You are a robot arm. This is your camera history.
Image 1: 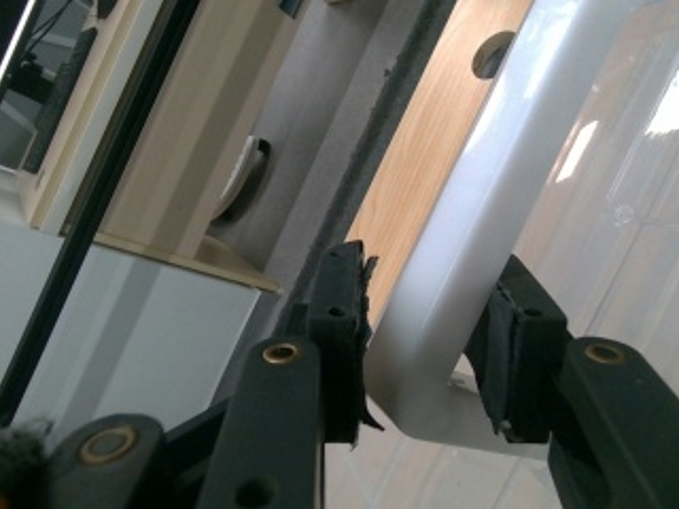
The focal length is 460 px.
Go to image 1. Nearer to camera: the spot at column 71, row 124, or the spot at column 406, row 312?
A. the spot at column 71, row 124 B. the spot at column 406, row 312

B. the spot at column 406, row 312

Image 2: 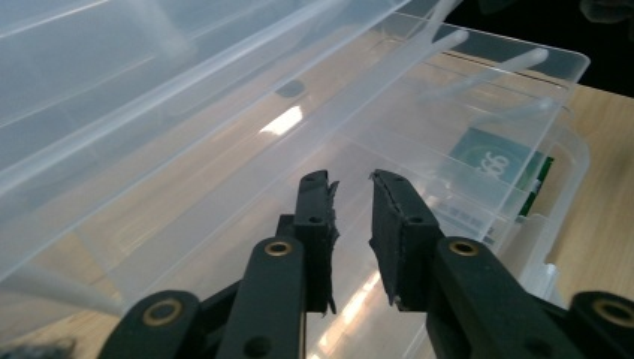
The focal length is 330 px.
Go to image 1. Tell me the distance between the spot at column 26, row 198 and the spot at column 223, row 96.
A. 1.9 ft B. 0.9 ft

A. 1.9 ft

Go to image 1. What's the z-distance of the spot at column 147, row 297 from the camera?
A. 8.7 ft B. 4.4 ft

B. 4.4 ft

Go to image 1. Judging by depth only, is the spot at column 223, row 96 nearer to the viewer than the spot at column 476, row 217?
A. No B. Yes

A. No

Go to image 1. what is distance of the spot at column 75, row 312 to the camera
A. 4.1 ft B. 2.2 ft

A. 4.1 ft

